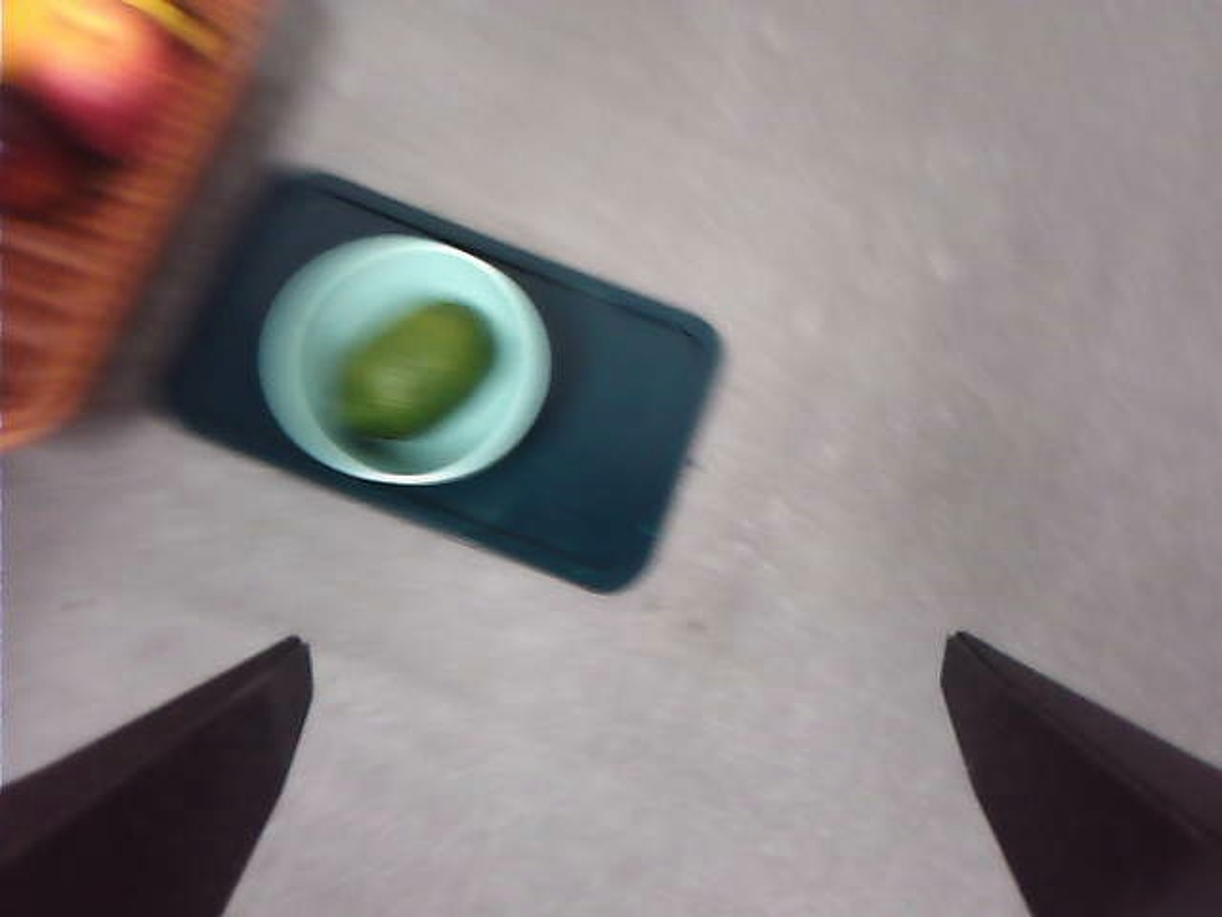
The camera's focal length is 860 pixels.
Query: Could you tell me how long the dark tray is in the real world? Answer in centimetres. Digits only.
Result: 26.8
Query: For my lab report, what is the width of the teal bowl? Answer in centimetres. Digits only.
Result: 15.1
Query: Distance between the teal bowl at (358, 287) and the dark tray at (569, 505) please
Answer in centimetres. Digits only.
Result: 15.0
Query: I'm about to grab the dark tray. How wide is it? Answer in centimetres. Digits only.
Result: 16.1
